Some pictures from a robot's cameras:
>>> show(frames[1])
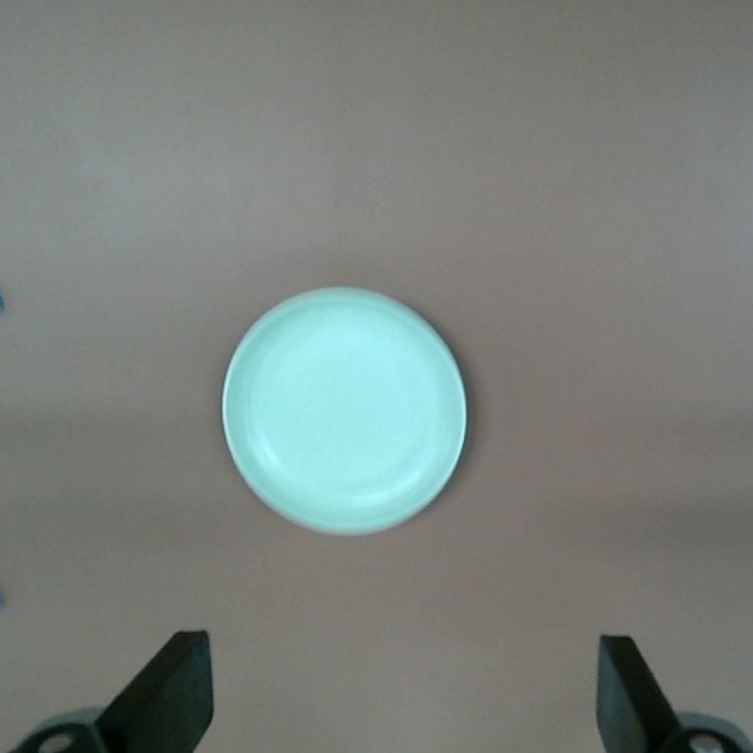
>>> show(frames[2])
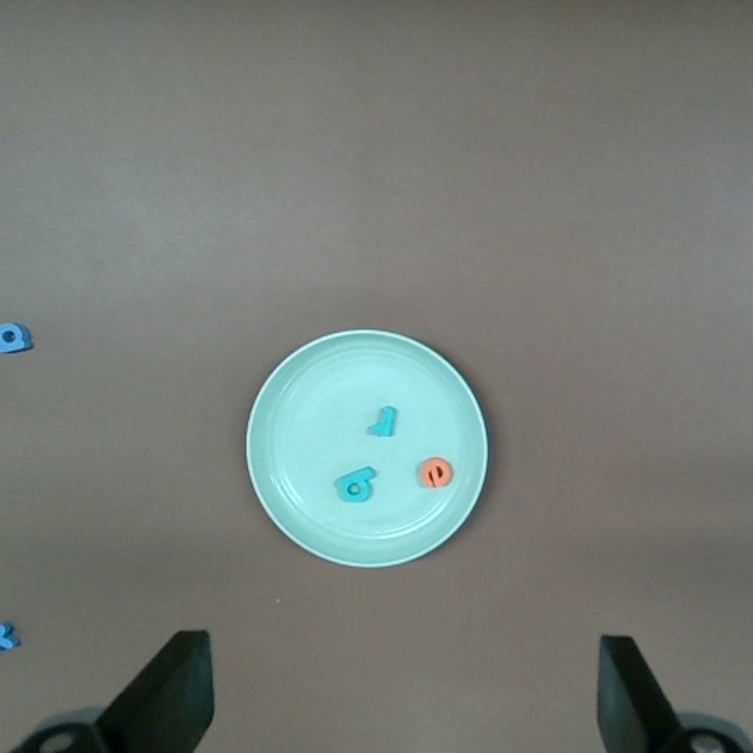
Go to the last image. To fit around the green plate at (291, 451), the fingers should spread 20.0 cm.
